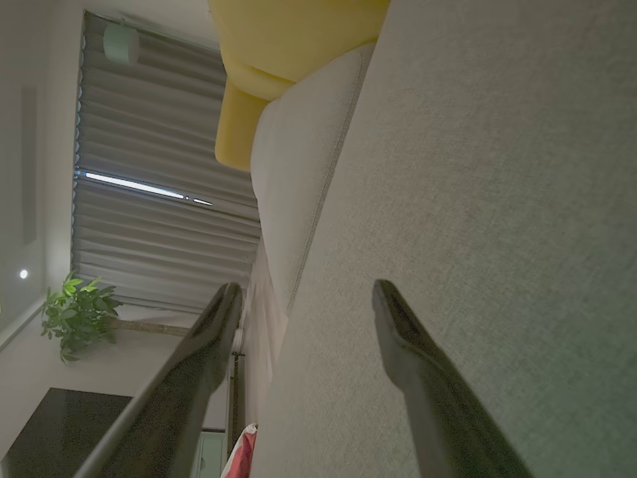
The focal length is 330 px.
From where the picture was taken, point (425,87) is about 239 mm away.
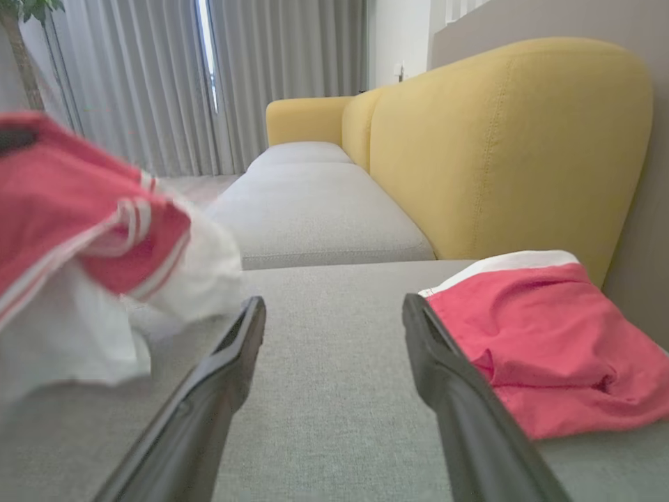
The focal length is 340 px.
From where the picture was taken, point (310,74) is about 3442 mm away.
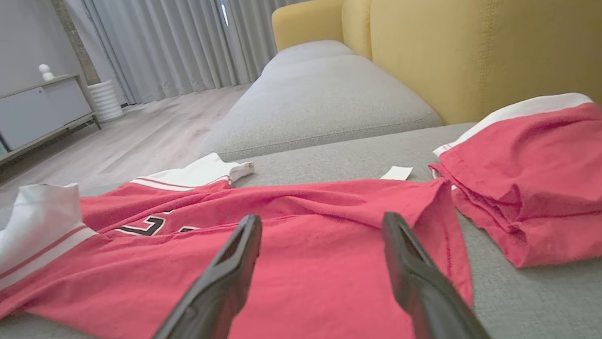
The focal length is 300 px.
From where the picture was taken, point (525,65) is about 516 mm away.
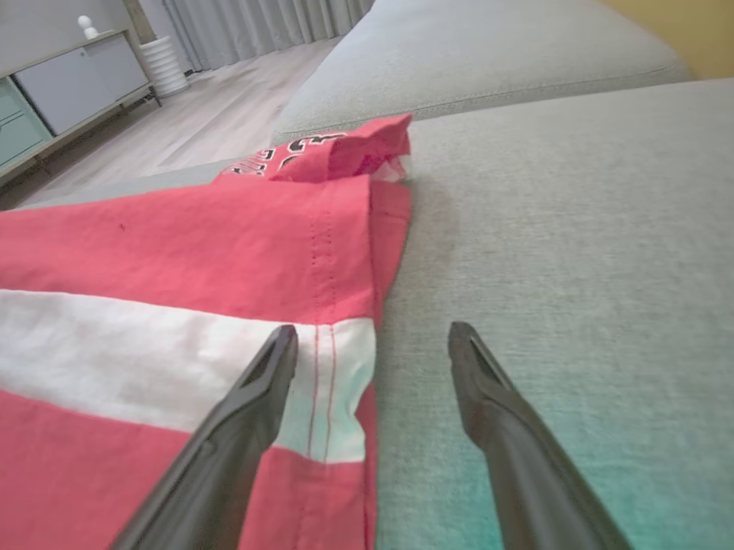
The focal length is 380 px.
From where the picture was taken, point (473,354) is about 90 mm away.
